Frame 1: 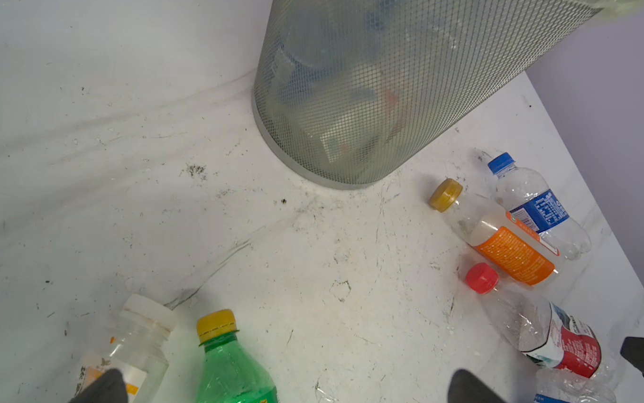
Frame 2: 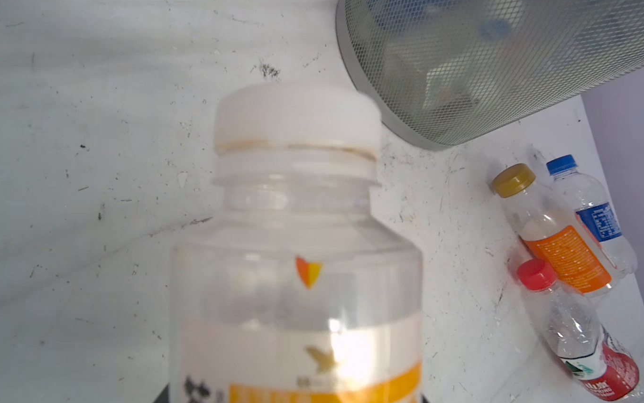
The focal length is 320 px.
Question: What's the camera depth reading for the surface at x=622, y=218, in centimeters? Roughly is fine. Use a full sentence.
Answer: The camera is separated from the surface at x=622, y=218 by 68 cm.

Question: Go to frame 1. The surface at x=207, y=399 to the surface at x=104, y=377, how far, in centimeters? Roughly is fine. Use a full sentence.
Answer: A straight line from the surface at x=207, y=399 to the surface at x=104, y=377 would be 16 cm long.

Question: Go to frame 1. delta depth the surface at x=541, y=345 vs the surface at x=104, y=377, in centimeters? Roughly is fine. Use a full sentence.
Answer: Taking the surface at x=104, y=377 as the reference, the surface at x=541, y=345 is farther away by 29 cm.

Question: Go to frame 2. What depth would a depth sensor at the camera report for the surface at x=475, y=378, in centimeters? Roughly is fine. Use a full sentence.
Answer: The surface at x=475, y=378 is at a depth of 31 cm.

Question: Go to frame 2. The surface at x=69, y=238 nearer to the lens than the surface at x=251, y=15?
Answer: yes

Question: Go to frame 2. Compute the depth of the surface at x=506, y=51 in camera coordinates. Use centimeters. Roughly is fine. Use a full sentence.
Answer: Relative to the camera, the surface at x=506, y=51 sits at a depth of 25 cm.

